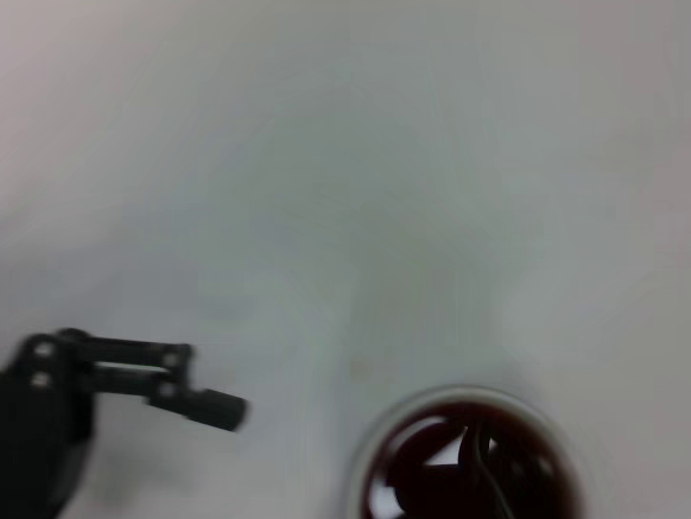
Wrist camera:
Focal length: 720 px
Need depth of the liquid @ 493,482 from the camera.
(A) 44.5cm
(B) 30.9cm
(B) 30.9cm
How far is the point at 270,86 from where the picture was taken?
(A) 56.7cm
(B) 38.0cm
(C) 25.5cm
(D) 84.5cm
(B) 38.0cm
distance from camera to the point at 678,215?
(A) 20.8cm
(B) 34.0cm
(B) 34.0cm
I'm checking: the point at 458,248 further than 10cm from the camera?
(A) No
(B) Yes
(B) Yes
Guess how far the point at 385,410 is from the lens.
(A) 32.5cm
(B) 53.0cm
(A) 32.5cm
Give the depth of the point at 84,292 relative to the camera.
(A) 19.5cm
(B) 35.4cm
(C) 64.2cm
(B) 35.4cm
